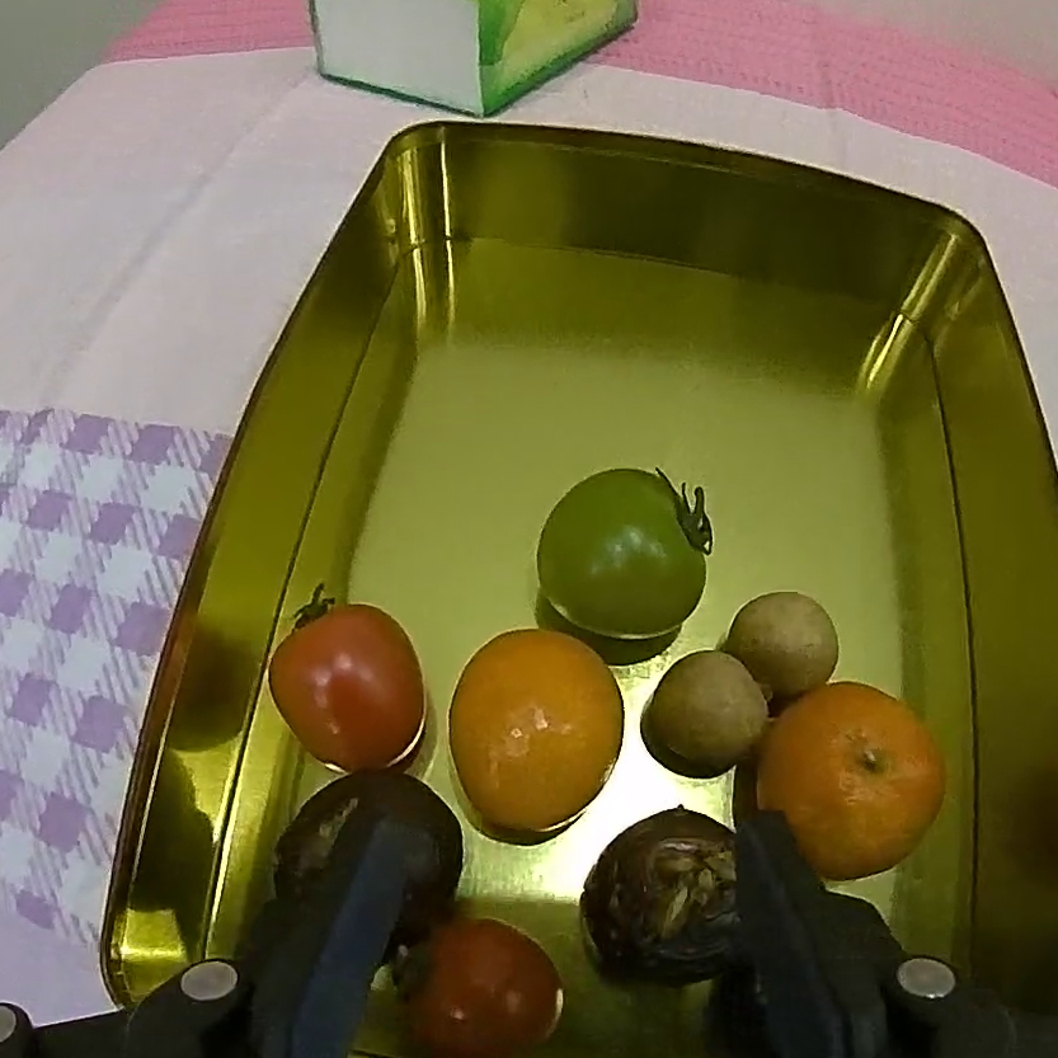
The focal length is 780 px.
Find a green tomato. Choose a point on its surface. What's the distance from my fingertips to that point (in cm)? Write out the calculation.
Where the fingertips would meet: pixel (566, 831), depth ≈ 13.1 cm
Green tomato: pixel (622, 555), depth ≈ 15.9 cm
Ahead = object depth - fingertip depth = 15.9 - 13.1 = 2.8 cm
Right of the fingertips ≈ 1.1 cm
Down from the fingertips ≈ -4.9 cm
Total distance = √(ahead² + right² + down²) = √(2.8² + 1.1² + (-4.9)²) = 5.7 cm
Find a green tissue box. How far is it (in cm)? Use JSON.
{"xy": [480, 6], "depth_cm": 22.1}
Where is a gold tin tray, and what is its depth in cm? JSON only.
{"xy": [1020, 426], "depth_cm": 16.5}
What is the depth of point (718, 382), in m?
0.213
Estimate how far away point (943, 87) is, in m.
0.313
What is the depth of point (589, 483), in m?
0.165
